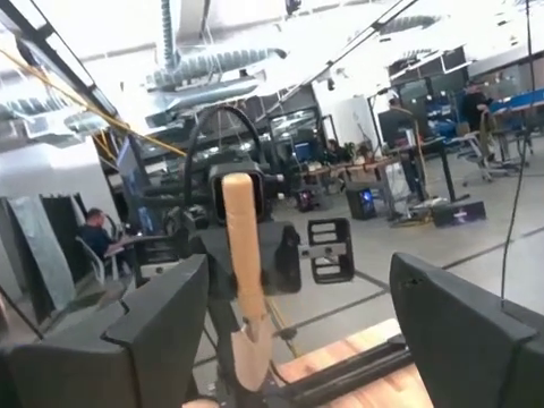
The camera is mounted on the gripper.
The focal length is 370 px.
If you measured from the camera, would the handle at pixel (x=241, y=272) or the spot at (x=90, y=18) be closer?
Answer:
Between the handle at pixel (x=241, y=272) and the spot at (x=90, y=18), the one closer to the camera is the handle at pixel (x=241, y=272).
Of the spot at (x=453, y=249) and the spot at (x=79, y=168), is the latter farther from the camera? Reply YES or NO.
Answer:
YES
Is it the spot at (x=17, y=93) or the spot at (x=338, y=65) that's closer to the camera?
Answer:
Checking the spot at (x=17, y=93) against the spot at (x=338, y=65), the one with less depth is the spot at (x=17, y=93).
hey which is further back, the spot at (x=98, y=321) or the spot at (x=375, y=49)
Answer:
Depth comparison of the spot at (x=98, y=321) and the spot at (x=375, y=49): the farther is the spot at (x=375, y=49).
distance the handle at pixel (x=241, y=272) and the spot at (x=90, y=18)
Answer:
Between the handle at pixel (x=241, y=272) and the spot at (x=90, y=18), the distance is 4.41 metres.
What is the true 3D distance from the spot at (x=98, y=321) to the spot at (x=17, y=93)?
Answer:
The distance of the spot at (x=98, y=321) from the spot at (x=17, y=93) is about 5.23 metres.
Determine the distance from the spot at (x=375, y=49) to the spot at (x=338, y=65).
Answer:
The spot at (x=375, y=49) and the spot at (x=338, y=65) are 0.64 metres apart.
